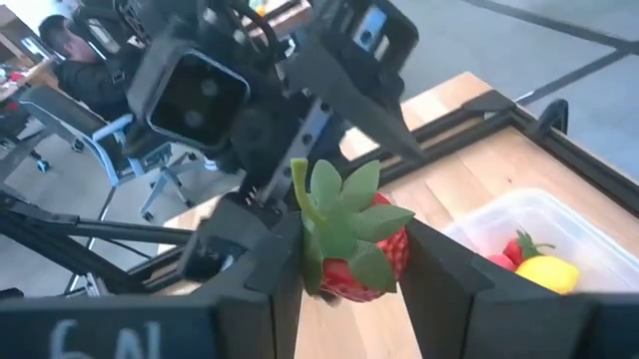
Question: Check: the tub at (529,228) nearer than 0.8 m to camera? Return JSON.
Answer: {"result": true}

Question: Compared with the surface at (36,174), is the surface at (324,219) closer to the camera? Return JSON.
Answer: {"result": true}

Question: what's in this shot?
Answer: A gripper holds a strawberry by its sides above a wooden table, with another robot arm behind it, a clear container of fruit to the right and a person sitting in the background.

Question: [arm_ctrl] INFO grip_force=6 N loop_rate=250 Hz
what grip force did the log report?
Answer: 6 N

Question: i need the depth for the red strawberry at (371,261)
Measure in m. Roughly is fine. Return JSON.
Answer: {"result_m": 0.09}

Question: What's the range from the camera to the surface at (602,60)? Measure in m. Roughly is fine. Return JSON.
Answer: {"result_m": 1.62}

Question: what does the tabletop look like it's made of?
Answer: It looks like light-coloured wood.

